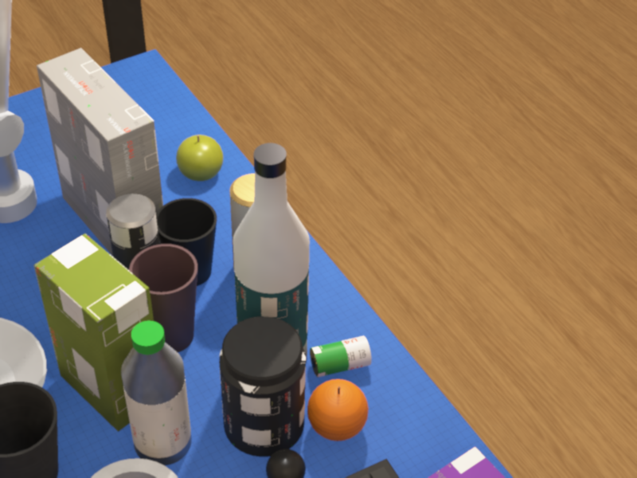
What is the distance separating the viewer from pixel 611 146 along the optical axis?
9.240 feet

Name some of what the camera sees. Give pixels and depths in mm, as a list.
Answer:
- box (92, 321): 1043 mm

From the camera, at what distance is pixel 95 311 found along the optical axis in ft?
3.424

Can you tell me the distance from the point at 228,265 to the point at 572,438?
1.123 m

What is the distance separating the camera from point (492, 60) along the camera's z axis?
10.024ft

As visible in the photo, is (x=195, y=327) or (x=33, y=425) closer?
(x=33, y=425)

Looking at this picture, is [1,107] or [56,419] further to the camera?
[1,107]

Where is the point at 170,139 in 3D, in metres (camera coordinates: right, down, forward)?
(-0.197, -0.132, 1.488)

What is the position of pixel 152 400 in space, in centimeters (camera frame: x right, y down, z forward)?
(-15.7, 15.3, 105.6)

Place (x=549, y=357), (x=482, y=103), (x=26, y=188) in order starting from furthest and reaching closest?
(x=482, y=103), (x=549, y=357), (x=26, y=188)

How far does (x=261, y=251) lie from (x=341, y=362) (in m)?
0.195

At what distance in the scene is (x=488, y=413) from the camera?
2.240m

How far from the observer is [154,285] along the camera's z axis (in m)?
1.227

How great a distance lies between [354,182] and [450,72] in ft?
1.701

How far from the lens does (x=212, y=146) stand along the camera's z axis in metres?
1.404

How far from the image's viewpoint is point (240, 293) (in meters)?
1.127

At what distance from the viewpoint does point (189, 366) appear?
48.26 inches

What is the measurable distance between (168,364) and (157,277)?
0.634 feet
